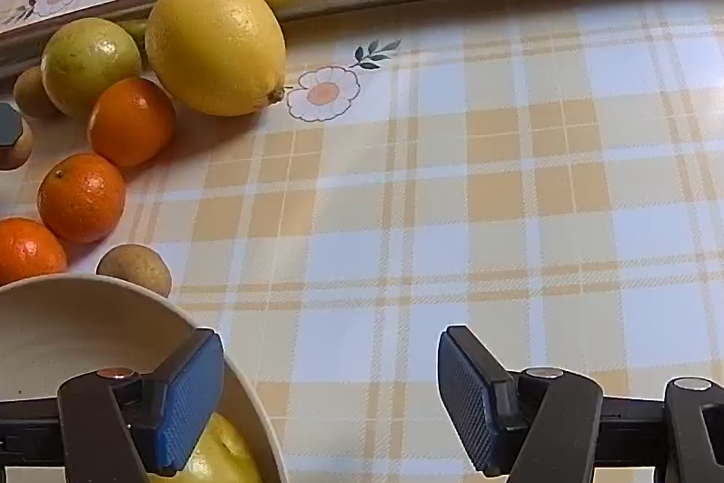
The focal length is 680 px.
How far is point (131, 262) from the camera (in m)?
0.233
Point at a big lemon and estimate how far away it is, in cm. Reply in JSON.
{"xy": [215, 41], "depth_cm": 25.1}
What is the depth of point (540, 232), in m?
0.215
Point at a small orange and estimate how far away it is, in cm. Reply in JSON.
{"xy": [84, 193], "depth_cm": 25.4}
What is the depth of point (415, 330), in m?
0.210
